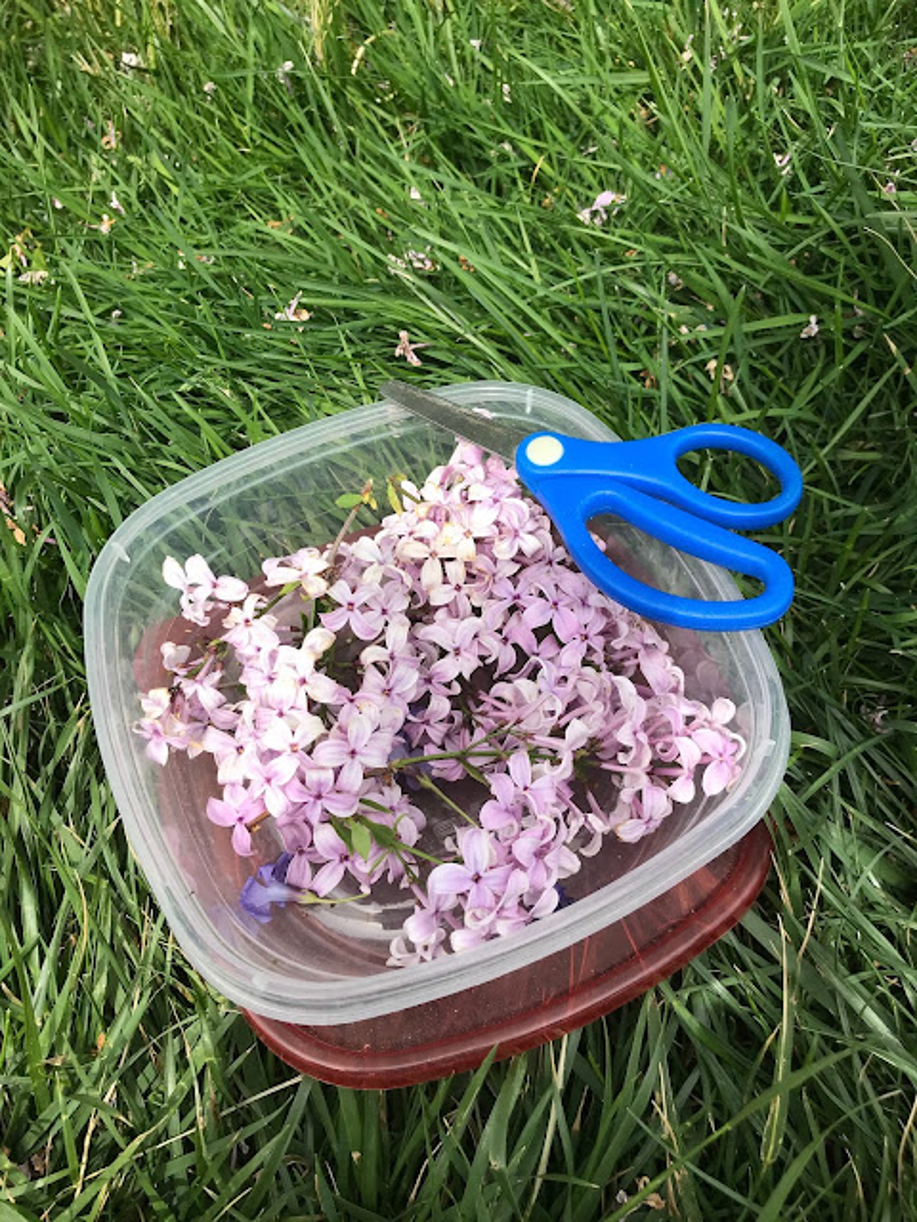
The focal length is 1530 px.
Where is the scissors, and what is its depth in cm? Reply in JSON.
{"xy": [640, 505], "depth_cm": 37.8}
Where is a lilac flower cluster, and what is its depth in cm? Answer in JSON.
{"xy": [434, 713], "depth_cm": 39.9}
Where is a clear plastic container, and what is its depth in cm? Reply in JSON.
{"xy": [362, 932], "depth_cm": 41.3}
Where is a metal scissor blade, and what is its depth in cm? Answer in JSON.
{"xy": [457, 419], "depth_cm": 40.6}
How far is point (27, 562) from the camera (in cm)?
45.9
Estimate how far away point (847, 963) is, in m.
0.401
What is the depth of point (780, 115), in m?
0.508
